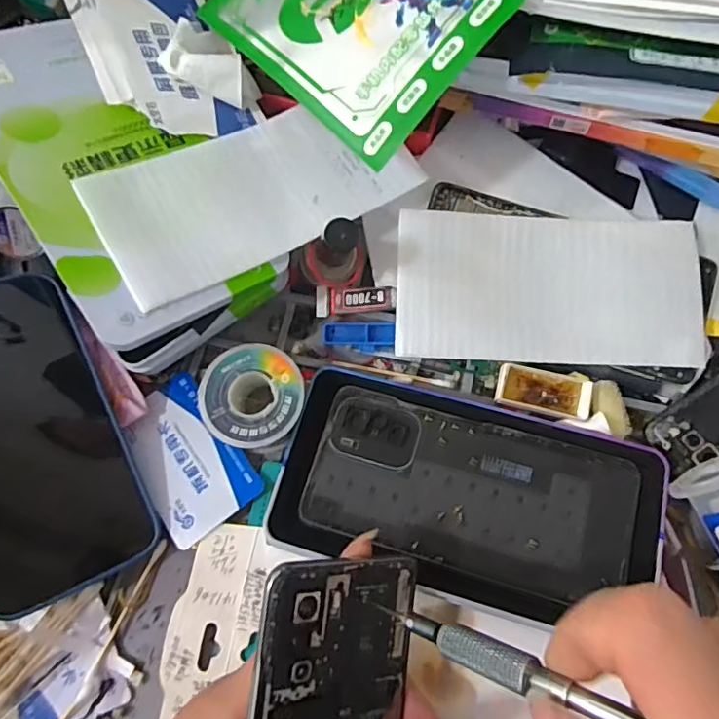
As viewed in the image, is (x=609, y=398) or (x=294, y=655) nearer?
(x=294, y=655)

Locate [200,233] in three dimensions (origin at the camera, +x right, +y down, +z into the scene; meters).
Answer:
(-0.082, -0.065, 0.283)

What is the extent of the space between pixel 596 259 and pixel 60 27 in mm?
326

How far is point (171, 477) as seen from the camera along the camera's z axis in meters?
0.296

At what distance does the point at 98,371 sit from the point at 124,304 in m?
0.061

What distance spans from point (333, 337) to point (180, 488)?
0.387 feet

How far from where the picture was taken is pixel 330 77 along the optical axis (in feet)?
0.895

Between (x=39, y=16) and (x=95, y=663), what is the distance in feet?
1.192

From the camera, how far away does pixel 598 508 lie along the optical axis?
27.1cm

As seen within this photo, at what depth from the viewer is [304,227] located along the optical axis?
296mm

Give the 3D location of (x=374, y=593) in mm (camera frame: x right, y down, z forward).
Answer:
(6, 98, 229)

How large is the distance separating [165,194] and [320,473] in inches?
6.53

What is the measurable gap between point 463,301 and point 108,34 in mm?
250

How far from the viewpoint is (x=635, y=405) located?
29.6cm

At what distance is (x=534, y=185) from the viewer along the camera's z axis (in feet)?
1.048

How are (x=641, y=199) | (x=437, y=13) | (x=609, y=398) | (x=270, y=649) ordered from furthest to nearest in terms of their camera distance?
(x=641, y=199) > (x=609, y=398) > (x=437, y=13) > (x=270, y=649)

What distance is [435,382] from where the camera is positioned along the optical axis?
31.0cm

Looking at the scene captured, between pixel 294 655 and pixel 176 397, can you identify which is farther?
pixel 176 397

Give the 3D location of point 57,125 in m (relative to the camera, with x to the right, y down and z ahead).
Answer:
(-0.155, -0.120, 0.282)

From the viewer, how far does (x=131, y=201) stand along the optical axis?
277mm

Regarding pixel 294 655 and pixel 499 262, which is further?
pixel 499 262

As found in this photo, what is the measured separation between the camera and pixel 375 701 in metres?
0.227

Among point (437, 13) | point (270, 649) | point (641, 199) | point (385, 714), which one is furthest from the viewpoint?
point (641, 199)
